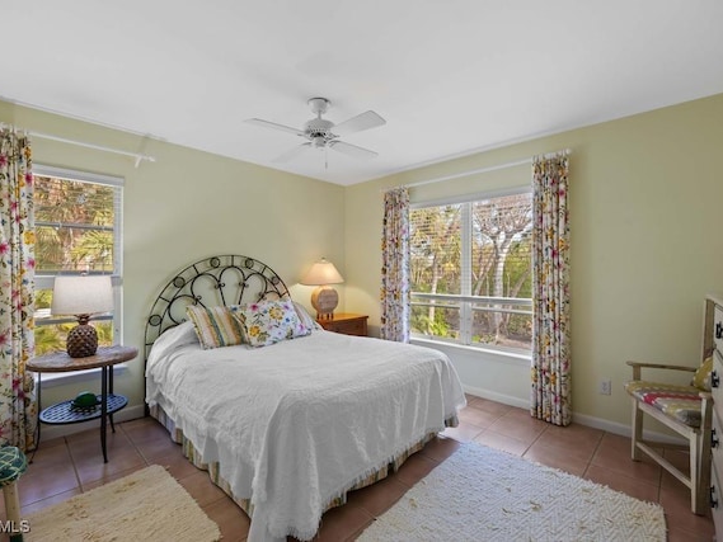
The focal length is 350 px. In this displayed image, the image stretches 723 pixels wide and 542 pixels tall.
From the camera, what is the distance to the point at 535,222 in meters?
3.17

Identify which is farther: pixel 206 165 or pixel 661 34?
pixel 206 165

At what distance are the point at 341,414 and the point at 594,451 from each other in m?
2.02

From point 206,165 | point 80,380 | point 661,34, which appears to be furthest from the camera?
point 206,165

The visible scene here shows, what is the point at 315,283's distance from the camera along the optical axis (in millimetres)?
4145

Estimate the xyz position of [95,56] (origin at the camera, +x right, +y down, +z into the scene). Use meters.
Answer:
(-1.51, -1.22, 1.93)

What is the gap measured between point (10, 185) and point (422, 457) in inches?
136

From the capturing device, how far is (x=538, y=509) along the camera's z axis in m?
1.97

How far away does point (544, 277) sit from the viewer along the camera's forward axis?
3.12m

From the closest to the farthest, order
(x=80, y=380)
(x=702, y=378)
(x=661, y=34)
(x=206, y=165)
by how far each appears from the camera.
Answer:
1. (x=661, y=34)
2. (x=702, y=378)
3. (x=80, y=380)
4. (x=206, y=165)

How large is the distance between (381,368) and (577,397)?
1.94 metres

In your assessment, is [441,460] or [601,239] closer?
[441,460]

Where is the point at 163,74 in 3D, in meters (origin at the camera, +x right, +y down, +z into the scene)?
(-1.23, -1.22, 2.12)

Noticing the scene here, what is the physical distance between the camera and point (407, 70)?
2134mm

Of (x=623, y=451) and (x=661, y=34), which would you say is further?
(x=623, y=451)

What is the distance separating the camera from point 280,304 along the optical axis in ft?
10.8

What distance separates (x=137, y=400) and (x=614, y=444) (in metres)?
3.90

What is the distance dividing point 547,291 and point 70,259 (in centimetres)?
398

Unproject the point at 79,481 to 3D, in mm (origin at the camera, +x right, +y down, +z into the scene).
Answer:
(-1759, 1311, 2106)

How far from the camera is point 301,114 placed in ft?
8.86

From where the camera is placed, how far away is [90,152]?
2.77m

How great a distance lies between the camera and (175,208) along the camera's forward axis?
324 cm

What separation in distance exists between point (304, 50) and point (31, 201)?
7.44ft
